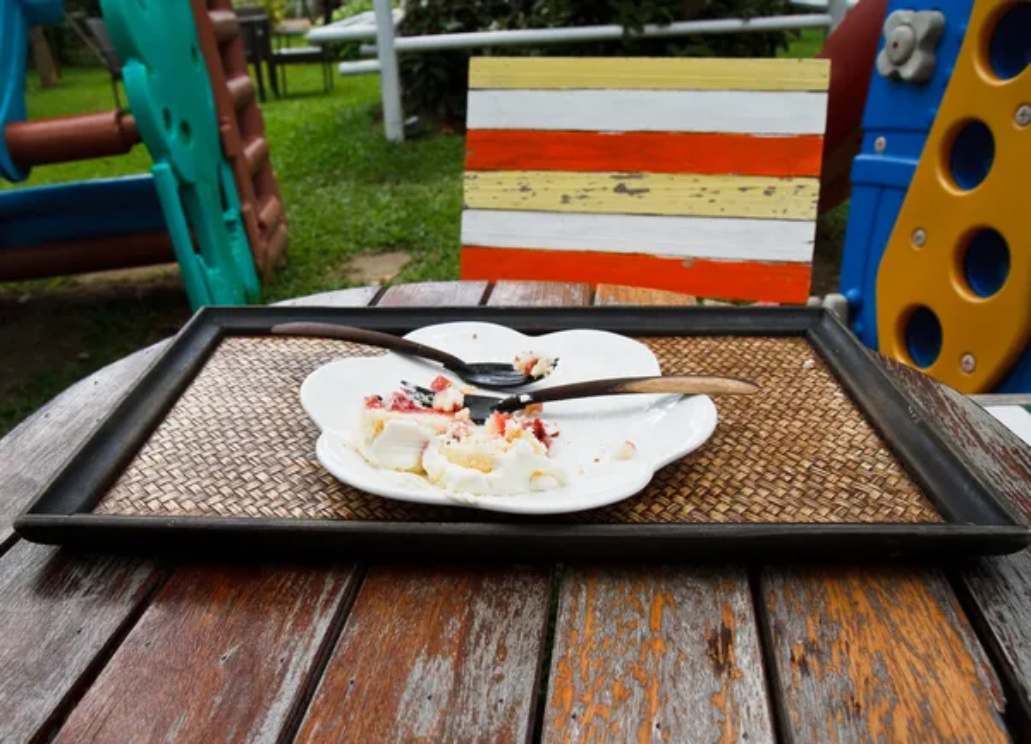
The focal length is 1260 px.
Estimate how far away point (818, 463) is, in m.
0.618
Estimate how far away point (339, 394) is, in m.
0.656
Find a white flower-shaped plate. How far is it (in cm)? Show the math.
Location: (573, 420)
Edges: (301, 402), (713, 423)
Apparent size = √((713 - 301)² + (423 - 402)²) = 413 px
Real size ≈ 20.9 cm
Distance from the camera = focal length · real size / apparent size = 1260 · 20.9 / 413 = 63.8 cm
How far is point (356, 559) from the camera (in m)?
0.583
